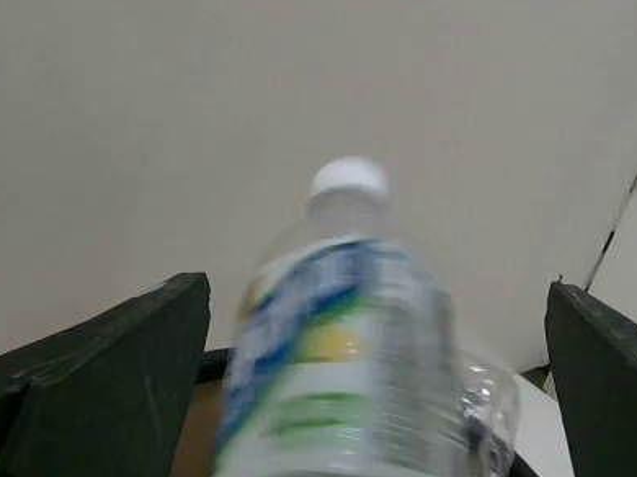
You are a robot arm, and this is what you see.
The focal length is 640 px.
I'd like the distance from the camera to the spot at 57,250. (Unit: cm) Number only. 28.3
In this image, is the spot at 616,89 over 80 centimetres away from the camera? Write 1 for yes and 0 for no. 0
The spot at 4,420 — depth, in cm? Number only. 8.1
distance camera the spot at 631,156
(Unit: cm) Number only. 64.5
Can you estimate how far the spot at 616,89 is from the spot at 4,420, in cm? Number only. 57.6
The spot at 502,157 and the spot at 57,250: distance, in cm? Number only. 32.5
